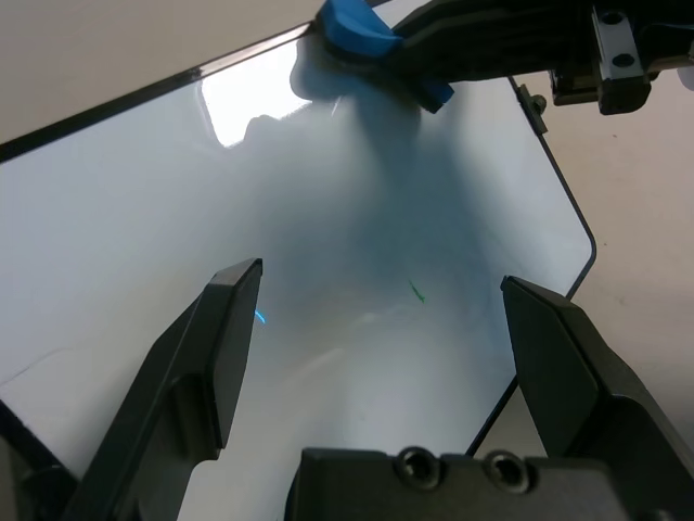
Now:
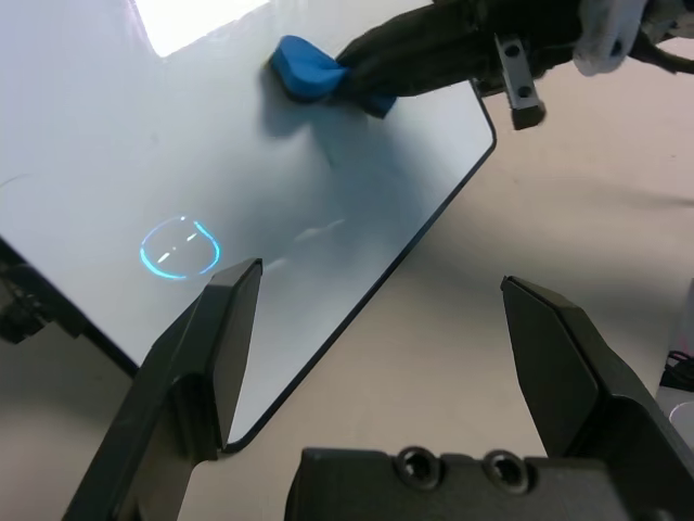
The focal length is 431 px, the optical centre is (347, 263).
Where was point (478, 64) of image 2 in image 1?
moved
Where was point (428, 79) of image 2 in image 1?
moved
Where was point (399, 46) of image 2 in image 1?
moved
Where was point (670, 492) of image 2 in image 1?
on the gripper
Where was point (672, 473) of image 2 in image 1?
on the gripper
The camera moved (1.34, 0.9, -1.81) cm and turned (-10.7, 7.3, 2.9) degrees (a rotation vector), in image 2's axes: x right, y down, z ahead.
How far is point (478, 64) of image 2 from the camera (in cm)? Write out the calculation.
In image 1: it moved, so can't triangulate
Depth by eye ~ 21.7 cm
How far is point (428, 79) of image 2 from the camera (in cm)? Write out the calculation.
In image 1: it moved, so can't triangulate
Depth by eye ~ 22.5 cm
